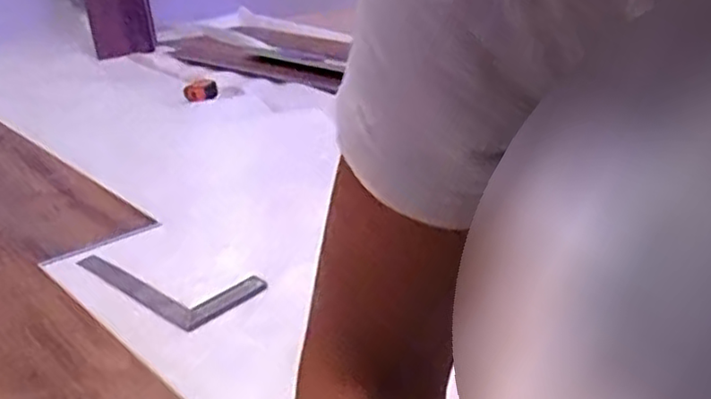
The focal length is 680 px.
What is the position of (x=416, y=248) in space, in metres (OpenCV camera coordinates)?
(0.032, 0.025, 0.352)

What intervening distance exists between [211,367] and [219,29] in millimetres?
1635

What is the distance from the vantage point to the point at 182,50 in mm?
2001

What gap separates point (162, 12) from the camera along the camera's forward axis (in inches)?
77.33

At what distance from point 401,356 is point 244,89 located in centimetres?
129.8

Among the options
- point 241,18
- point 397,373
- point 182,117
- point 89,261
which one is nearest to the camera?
point 397,373

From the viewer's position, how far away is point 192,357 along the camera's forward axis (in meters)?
0.744

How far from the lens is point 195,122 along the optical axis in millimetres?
1409

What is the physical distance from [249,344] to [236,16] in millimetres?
1692

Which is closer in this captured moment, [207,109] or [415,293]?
[415,293]

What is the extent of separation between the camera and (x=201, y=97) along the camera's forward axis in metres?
1.502

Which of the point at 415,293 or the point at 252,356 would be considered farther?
the point at 252,356

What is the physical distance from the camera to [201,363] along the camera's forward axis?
28.92 inches

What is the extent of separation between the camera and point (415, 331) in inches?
13.92

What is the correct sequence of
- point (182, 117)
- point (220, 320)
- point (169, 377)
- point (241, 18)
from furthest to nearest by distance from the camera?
1. point (241, 18)
2. point (182, 117)
3. point (220, 320)
4. point (169, 377)

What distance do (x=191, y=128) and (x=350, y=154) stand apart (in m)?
1.154

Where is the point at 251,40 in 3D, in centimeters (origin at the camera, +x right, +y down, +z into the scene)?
(-34.9, -53.1, 226.8)

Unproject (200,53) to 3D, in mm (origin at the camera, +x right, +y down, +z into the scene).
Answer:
(-471, -444, 2058)

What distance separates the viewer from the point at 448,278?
1.183ft

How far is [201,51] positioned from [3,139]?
62.3cm

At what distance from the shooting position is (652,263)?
588 millimetres

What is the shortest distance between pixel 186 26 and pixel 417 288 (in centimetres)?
187.9
